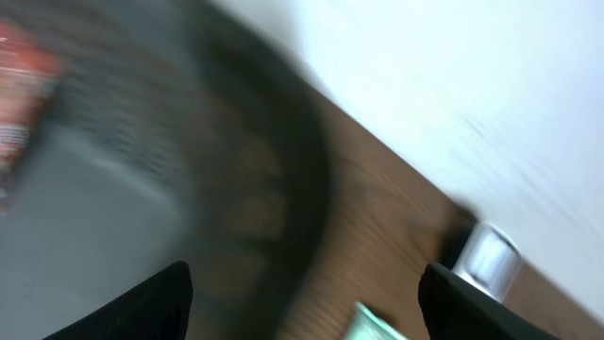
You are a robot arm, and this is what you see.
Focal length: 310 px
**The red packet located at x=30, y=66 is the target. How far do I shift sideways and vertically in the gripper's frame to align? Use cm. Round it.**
left by 17 cm, up by 5 cm

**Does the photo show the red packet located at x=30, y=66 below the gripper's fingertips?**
no

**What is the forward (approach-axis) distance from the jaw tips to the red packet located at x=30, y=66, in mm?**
132 mm

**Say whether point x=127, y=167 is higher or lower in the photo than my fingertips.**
higher

